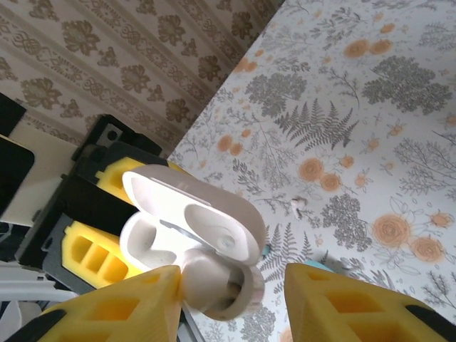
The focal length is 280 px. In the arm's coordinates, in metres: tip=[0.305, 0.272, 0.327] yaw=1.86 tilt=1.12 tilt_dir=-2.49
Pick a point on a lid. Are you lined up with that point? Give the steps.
Lid: pixel (221, 221)
Where the gripper would land if it went straight down: (233, 276)
Offset right in the picture ≈ 0.008 m, ignoring height (the point only appears left of the landing spot because of the viewpoint)
Offset up in the picture ≈ 0.013 m
Picture right, in the arm's axes = (cos(yaw), sin(yaw)) = (cos(1.86), sin(1.86)) = (-0.285, 0.958)
Picture up, in the arm's axes = (-sin(yaw), cos(yaw)) = (-0.958, -0.285)
Move = offset right × picture right + offset up × picture up = 0.008 × (-0.285, 0.958) + 0.013 × (-0.958, -0.285) = (-0.015, 0.004) m
Goal = tip + move = (0.305, 0.272) + (-0.015, 0.004) = (0.290, 0.276) m
Length of the move = √((-0.015)² + 0.004²) = 0.016 m
Lined up (within 0.02 m)? 0.016 < 0.02, so yes
